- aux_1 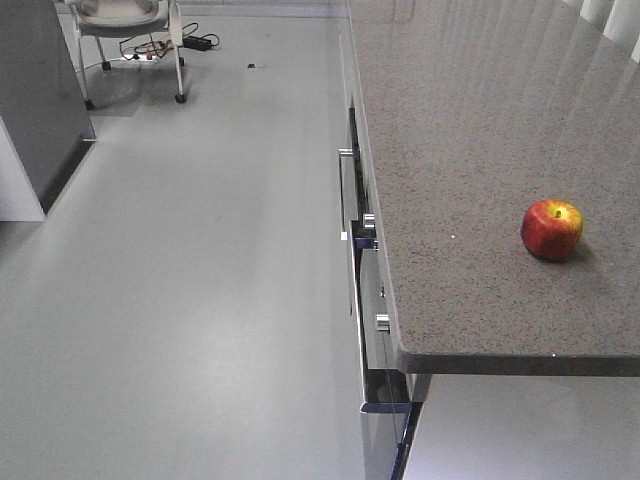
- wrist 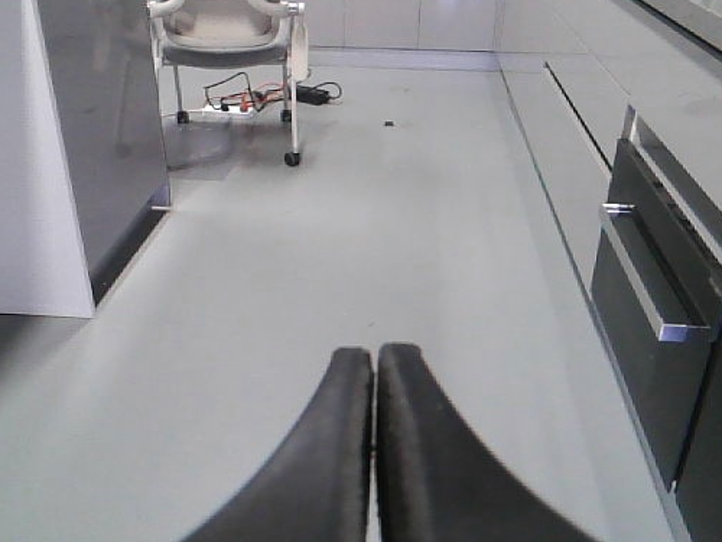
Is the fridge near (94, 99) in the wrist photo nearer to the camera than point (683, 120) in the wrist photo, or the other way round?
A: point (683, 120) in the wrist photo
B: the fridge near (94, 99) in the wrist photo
A: point (683, 120) in the wrist photo
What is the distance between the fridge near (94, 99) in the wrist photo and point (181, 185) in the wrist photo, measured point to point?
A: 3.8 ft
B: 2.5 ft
B: 2.5 ft
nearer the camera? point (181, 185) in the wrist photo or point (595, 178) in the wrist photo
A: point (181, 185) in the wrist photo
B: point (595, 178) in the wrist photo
B: point (595, 178) in the wrist photo
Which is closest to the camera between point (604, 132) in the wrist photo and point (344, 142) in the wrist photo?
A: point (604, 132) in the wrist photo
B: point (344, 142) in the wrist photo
A: point (604, 132) in the wrist photo
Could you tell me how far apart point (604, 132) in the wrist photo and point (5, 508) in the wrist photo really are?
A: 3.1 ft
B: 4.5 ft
B: 4.5 ft
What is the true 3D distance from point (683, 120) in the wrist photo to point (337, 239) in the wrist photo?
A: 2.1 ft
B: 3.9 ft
B: 3.9 ft
